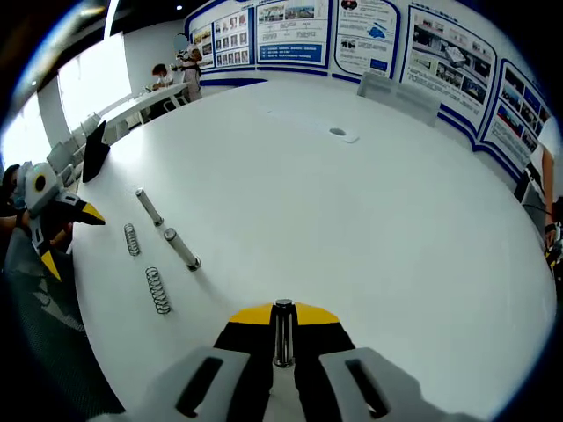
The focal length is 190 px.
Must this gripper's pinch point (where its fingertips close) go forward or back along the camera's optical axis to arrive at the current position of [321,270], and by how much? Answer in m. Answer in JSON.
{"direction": "forward", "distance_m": 0.052}

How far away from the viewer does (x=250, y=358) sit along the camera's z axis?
53 mm

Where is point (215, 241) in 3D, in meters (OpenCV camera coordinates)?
(-0.077, 0.027, 0.197)

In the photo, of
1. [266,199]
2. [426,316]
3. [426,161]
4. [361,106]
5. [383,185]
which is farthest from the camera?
[361,106]

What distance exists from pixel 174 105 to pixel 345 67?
6.540 feet

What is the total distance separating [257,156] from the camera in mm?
307

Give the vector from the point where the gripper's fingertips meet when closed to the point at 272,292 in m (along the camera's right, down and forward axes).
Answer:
(-0.015, 0.008, 0.037)

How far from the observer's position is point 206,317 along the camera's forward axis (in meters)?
0.143

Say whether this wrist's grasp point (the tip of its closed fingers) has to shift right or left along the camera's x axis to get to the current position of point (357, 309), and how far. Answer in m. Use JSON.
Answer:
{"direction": "right", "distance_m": 0.065}

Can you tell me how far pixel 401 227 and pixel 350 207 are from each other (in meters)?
0.077

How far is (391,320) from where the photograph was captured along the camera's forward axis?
13.9cm

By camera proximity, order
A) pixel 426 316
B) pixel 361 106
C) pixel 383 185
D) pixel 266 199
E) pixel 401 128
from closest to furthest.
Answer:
1. pixel 426 316
2. pixel 266 199
3. pixel 383 185
4. pixel 401 128
5. pixel 361 106

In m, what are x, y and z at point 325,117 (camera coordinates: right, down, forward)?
(0.112, -0.276, 0.452)

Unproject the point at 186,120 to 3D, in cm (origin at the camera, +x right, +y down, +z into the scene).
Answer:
(-30.9, -30.3, 46.8)

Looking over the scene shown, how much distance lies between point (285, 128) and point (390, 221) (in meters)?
0.299

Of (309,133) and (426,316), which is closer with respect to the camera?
(426,316)

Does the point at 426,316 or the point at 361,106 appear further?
the point at 361,106

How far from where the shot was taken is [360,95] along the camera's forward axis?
29.46 inches

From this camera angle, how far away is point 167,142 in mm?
370

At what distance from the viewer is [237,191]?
0.817 feet

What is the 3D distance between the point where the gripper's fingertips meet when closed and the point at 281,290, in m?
0.040

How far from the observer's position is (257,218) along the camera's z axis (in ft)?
0.718

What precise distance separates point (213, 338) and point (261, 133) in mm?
376

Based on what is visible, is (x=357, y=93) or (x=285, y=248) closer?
(x=285, y=248)

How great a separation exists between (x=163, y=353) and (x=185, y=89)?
263.0 centimetres

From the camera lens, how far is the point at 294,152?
0.316 m

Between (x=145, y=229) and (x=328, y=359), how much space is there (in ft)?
0.854
